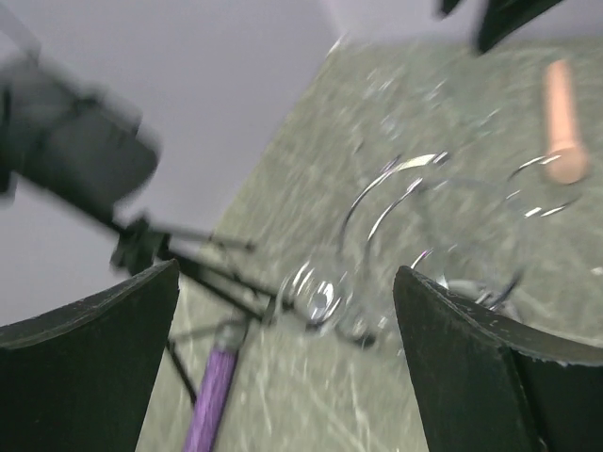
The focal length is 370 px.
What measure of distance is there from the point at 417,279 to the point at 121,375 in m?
0.094

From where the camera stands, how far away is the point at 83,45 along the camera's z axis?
53.1 centimetres

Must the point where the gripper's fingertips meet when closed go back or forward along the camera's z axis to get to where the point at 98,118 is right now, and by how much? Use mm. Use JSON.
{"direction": "forward", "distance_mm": 75}

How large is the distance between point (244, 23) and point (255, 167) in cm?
28.7

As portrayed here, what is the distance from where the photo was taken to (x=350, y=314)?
54.8cm

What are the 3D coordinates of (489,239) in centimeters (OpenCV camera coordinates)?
(26.5, 1.6, 51.5)

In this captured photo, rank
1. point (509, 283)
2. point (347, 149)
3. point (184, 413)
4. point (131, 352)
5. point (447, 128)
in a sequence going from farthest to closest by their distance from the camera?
1. point (347, 149)
2. point (447, 128)
3. point (184, 413)
4. point (509, 283)
5. point (131, 352)

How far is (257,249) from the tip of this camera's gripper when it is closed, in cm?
54.8

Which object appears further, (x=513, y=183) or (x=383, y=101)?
(x=383, y=101)

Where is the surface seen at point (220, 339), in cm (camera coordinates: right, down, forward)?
(-12.3, 17.2, 57.1)

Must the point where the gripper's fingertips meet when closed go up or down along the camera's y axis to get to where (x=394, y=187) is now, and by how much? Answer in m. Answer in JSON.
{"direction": "up", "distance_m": 0.087}

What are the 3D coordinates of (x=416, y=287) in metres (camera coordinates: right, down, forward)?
(0.038, 0.019, 0.120)

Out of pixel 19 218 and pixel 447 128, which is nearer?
pixel 19 218

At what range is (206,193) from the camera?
75.8cm

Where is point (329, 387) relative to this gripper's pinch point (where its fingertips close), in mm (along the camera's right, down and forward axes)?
(46, 202, 357)

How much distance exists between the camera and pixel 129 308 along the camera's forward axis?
107 millimetres

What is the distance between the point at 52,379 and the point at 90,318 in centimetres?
1.6

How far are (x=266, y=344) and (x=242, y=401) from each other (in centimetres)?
8.9

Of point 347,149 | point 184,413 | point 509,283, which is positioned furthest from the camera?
point 347,149

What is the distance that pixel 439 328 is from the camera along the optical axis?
10.0 centimetres

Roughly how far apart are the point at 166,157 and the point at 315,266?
0.336m

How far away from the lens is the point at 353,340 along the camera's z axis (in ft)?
1.724

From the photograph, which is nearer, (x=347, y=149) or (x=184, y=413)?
(x=184, y=413)

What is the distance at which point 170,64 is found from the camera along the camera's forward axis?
633 millimetres

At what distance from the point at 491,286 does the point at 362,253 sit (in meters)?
0.191

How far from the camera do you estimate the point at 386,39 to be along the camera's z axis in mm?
852

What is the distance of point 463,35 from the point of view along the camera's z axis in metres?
0.749
